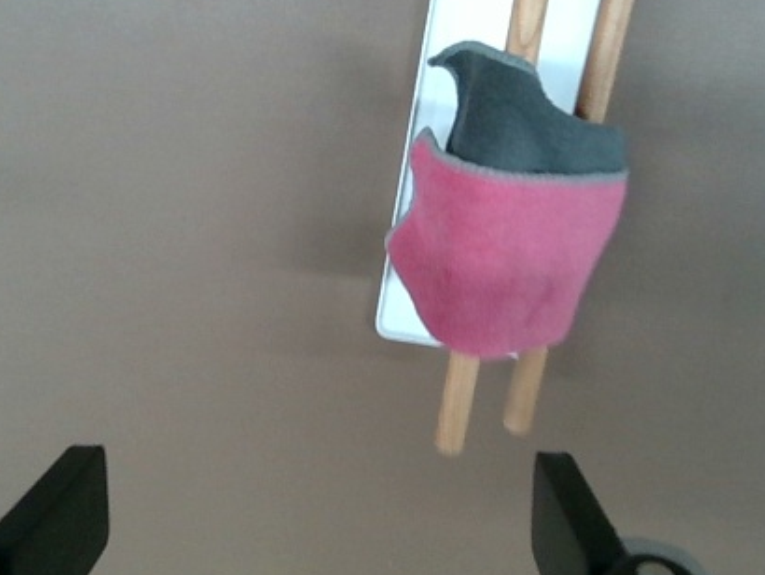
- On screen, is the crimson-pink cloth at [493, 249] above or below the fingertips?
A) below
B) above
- B
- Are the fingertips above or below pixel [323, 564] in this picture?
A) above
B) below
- A
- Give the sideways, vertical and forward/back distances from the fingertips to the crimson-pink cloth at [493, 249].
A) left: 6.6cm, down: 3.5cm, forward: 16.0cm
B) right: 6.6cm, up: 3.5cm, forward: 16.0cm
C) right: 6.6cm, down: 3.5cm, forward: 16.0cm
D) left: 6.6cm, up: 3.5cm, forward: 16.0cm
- B
